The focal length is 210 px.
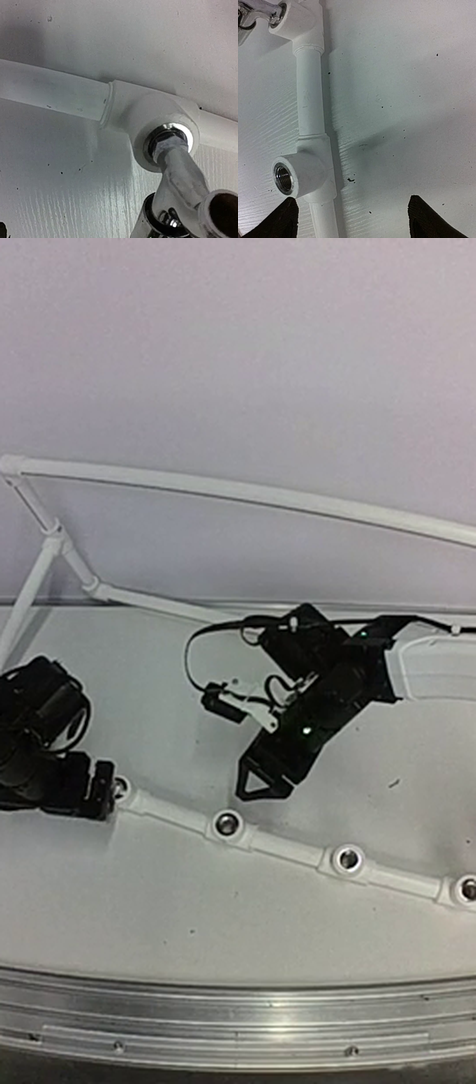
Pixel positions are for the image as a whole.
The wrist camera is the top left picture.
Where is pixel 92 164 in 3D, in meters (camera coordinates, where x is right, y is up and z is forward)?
(-0.020, -0.034, 0.159)

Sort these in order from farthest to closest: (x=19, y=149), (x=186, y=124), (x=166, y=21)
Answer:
(x=166, y=21)
(x=19, y=149)
(x=186, y=124)

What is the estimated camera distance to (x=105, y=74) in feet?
0.522

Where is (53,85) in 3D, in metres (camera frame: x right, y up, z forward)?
(-0.040, 0.020, 0.126)

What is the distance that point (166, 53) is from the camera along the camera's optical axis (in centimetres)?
16.9

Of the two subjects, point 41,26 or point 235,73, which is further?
point 235,73

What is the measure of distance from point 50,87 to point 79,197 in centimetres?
8.7

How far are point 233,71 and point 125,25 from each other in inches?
4.40

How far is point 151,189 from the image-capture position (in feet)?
0.556

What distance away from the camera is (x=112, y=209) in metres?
0.163

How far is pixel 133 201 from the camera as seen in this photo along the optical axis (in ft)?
0.546

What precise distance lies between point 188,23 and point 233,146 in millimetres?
112

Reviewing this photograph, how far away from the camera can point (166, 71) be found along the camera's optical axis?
16.9 cm

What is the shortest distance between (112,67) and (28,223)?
14.2cm

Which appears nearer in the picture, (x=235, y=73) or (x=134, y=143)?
(x=134, y=143)

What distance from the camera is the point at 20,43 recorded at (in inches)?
5.70

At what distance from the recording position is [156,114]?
0.358 feet
